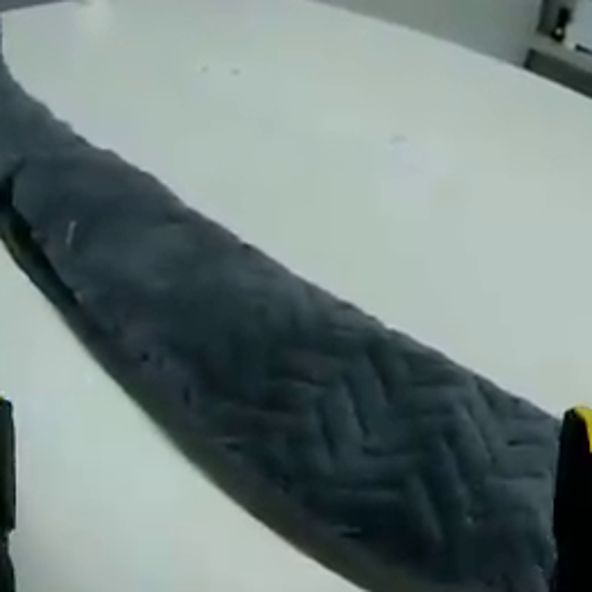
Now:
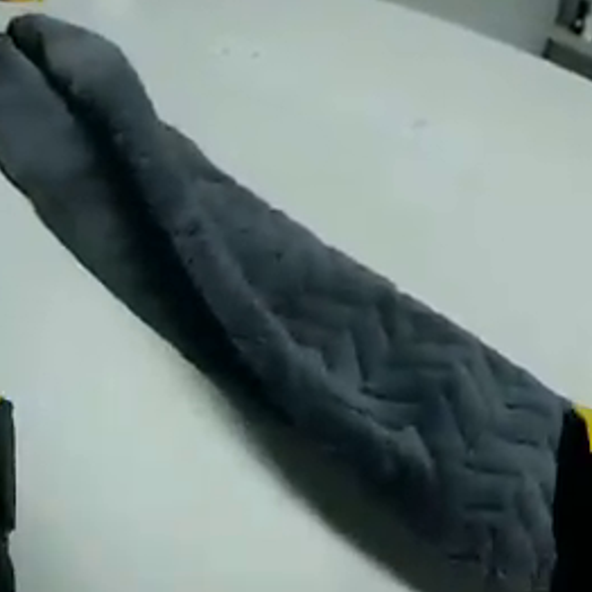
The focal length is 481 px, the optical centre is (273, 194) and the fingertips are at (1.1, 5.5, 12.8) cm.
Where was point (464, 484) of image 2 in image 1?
[470, 534]
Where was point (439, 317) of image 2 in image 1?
[433, 354]
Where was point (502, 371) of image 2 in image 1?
[499, 404]
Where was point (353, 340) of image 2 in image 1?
[348, 390]
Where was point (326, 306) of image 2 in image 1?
[314, 357]
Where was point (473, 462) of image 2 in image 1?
[478, 510]
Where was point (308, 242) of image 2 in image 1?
[285, 281]
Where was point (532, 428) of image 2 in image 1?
[532, 460]
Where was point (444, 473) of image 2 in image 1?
[449, 526]
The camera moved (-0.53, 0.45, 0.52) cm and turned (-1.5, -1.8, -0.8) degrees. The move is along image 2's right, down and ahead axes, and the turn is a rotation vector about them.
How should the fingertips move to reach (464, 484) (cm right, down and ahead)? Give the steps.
Same point in image 1: (470, 534)
Lens distortion: too large to triangulate
Depth ~ 13.0 cm
Right of the camera ~ 6.4 cm
Down from the camera ~ 9.7 cm
Offset = (right, down, depth) - fingertips = (6.4, 9.7, 13.0) - (1.1, 5.5, 12.8) = (5.3, 4.2, 0.2) cm
Is that point where the fingertips would close? no
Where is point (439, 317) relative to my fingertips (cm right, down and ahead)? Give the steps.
Same point in image 1: (433, 354)
Lens distortion: too large to triangulate
Depth ~ 20.3 cm
Right of the camera ~ 7.5 cm
Down from the camera ~ 5.5 cm
Offset = (right, down, depth) - fingertips = (7.5, 5.5, 20.3) - (1.1, 5.5, 12.8) = (6.4, 0.0, 7.5) cm
Is that point where the fingertips would close? no
